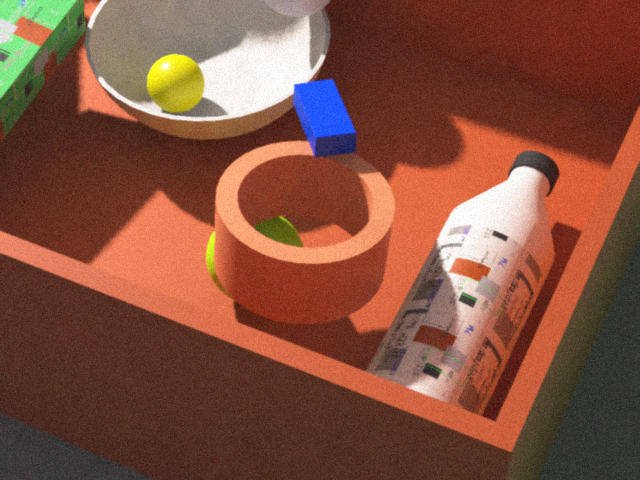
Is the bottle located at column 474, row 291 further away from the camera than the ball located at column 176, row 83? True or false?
False
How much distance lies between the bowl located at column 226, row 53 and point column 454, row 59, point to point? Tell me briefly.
About 16.5 cm apart.
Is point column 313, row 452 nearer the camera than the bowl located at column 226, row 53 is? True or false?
True
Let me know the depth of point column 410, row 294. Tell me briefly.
77.6 cm from the camera.
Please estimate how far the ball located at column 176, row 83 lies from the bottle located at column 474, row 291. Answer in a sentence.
My estimate is 27.5 cm.
